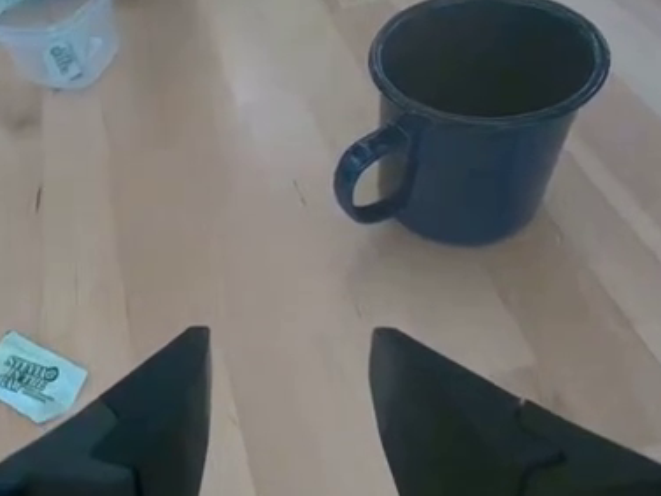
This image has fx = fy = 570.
Depth-wise, of the point at (230, 128) and the point at (128, 447), the nearer is the point at (128, 447).
The distance between the lens and the point at (498, 174) is 27.4 centimeters.
Judging by eye, the point at (214, 477) is 24.1 centimeters from the camera.
Measured in 3D, the distance from the point at (65, 412) to the point at (85, 179) is 17.1 centimeters.
The depth of the point at (65, 412) is 25.8 centimeters.
Checking the point at (393, 163) against the point at (85, 179), the farther from the camera turns out to be the point at (85, 179).
